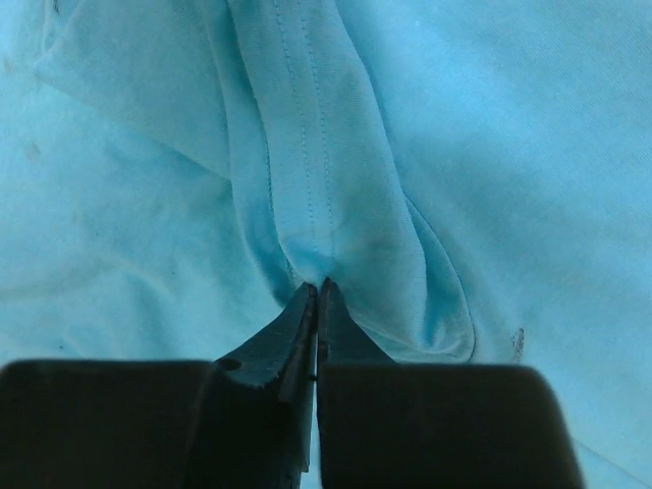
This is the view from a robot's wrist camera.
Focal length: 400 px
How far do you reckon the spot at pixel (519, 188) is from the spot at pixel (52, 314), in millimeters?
198 millimeters
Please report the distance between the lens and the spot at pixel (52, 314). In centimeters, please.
Approximately 17.6 centimeters.
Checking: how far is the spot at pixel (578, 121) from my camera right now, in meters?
I'd say 0.125 meters.
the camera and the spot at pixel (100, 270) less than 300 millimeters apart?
yes
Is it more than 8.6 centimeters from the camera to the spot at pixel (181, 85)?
yes
